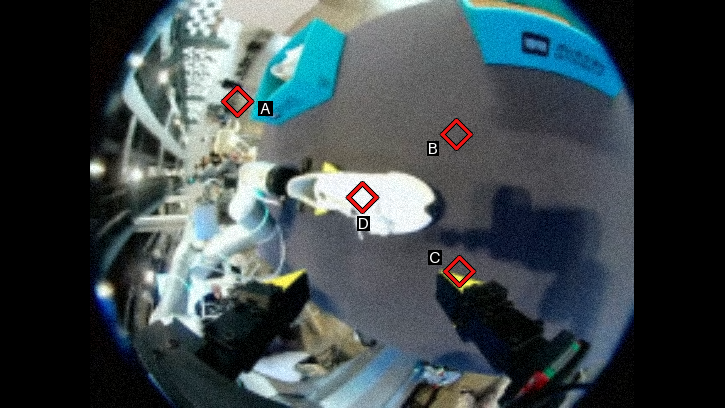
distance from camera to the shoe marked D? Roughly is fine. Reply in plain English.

The image puts the shoe marked D at a depth of 11 in.

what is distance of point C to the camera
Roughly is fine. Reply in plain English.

Point C lies at roughly 11 in from the camera.

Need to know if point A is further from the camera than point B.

yep

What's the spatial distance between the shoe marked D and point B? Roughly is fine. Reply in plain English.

The direct distance between the shoe marked D and point B works out to 8 in.

